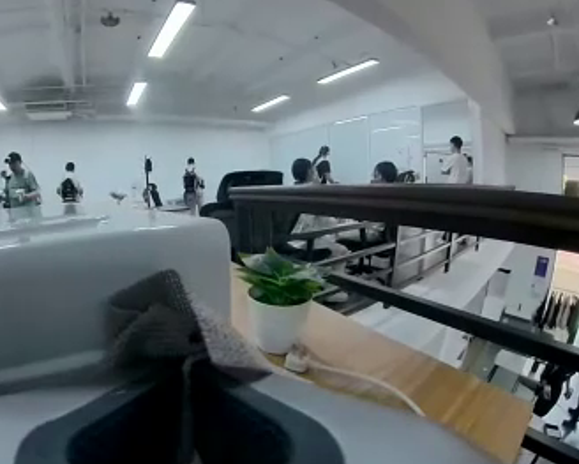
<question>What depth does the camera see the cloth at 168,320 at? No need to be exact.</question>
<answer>9 cm</answer>
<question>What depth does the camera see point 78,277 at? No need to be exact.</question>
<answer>7 cm</answer>
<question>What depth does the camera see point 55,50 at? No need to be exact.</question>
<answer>241 cm</answer>
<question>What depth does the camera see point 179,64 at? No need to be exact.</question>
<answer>388 cm</answer>
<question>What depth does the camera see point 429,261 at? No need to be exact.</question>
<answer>274 cm</answer>
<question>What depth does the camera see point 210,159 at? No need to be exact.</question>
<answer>517 cm</answer>
